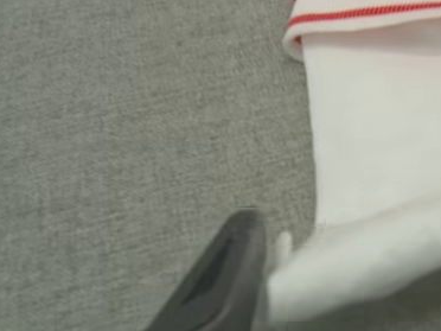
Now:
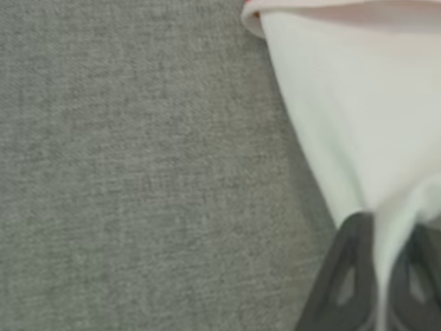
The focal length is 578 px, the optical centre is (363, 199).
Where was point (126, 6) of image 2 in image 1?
[100, 324]
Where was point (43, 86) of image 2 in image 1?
out of view
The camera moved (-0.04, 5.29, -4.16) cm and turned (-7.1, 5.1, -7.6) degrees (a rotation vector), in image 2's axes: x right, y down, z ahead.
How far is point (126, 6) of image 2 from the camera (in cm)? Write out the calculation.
Same point in image 1: (100, 324)
Lens distortion: small
Without the rotation = (100, 324) rotated by (7.1, -5.1, 7.6) degrees = (30, 215)
Parallax in y = 215 − 6 = 209 px
Pixels from centre = 215 − 199 = 16 px
Depth = (focal length × move down − pixels from centre × move ahead) ÷ parallax = (578 × 5.29 − 16 × (-4.16)) ÷ 209 = (3057.62 − (-66.56)) ÷ 209 = 3124.18 ÷ 209 = 14.9 cm
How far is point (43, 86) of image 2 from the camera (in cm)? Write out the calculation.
Same point in image 1: out of view, so can't triangulate
Depth by eye ≈ 13.4 cm
